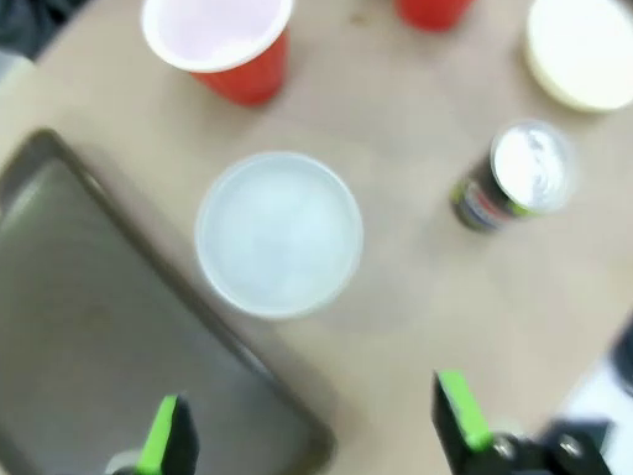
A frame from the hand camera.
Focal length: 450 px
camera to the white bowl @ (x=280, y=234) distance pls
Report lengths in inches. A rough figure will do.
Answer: 14 inches
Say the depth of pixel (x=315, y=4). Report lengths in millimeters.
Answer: 362 millimeters
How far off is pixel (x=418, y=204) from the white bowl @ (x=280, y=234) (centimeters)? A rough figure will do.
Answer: 11 centimeters
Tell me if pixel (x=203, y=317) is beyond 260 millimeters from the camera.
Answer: yep
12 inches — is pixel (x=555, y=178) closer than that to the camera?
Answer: yep
